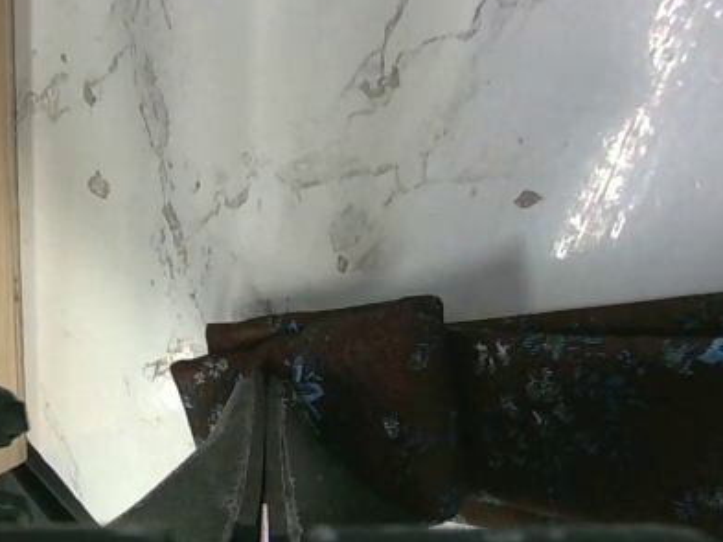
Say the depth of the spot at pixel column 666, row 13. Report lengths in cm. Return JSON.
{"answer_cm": 9.8}
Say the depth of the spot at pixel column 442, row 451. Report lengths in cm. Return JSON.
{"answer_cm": 12.0}
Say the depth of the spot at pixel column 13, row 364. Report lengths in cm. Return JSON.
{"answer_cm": 26.4}
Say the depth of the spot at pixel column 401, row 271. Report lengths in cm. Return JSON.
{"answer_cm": 13.6}
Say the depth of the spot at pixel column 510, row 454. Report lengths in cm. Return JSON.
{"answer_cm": 11.8}
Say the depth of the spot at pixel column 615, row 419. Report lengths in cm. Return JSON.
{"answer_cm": 10.4}
